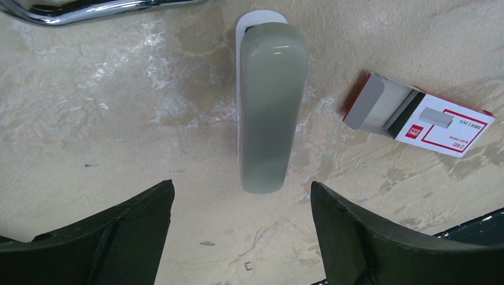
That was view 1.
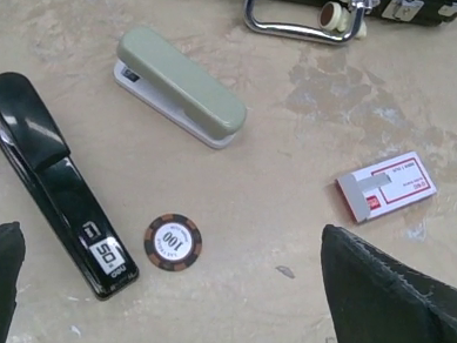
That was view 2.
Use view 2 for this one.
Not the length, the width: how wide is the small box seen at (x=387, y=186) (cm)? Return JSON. {"value_cm": 3.7}
